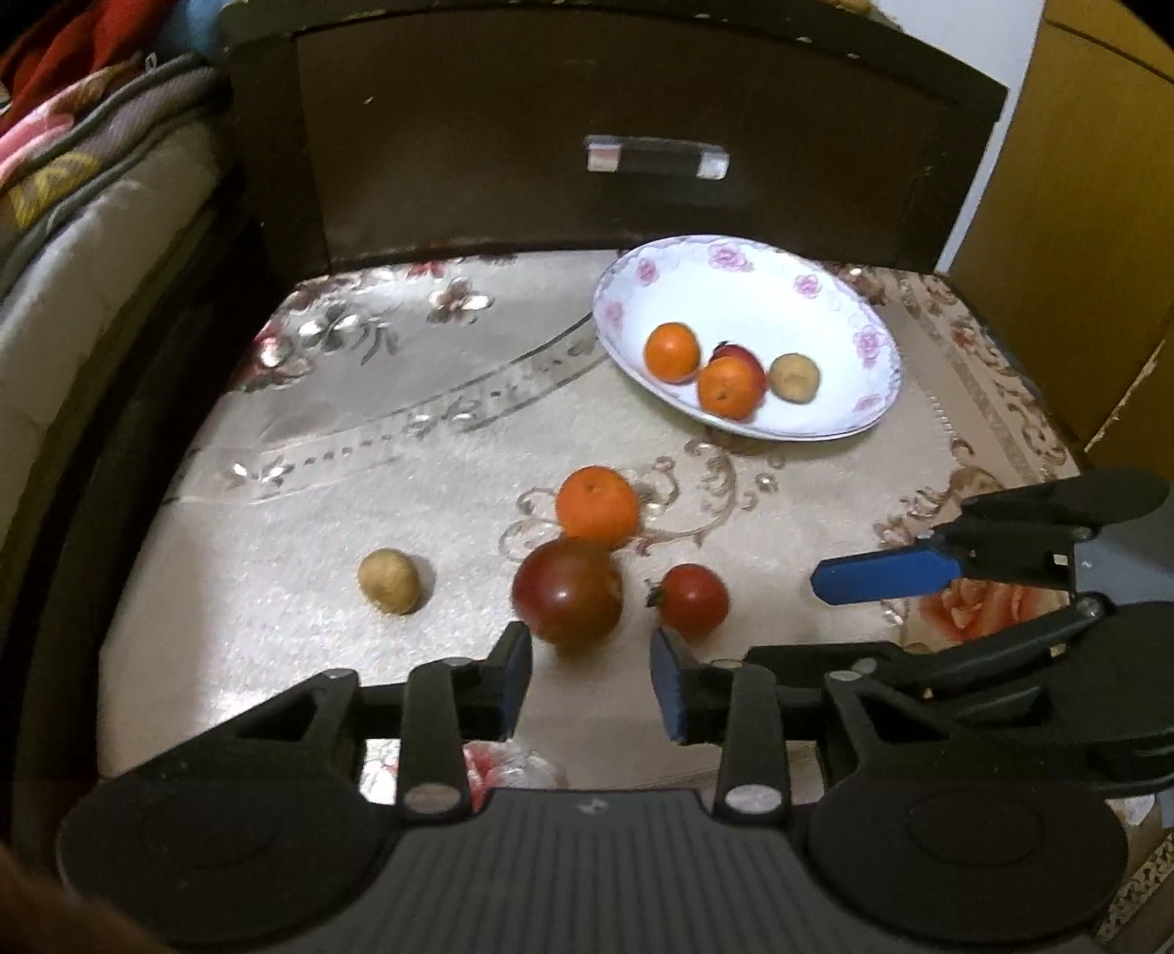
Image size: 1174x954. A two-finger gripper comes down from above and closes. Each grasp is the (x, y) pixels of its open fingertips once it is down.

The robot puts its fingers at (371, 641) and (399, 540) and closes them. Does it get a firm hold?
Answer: Yes

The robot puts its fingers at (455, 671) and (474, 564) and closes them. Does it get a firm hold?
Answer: No

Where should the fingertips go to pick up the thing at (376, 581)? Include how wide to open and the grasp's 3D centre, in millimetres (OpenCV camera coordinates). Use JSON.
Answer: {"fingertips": [[346, 614], [442, 564]], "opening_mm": 45, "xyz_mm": [-80, 32, 210]}

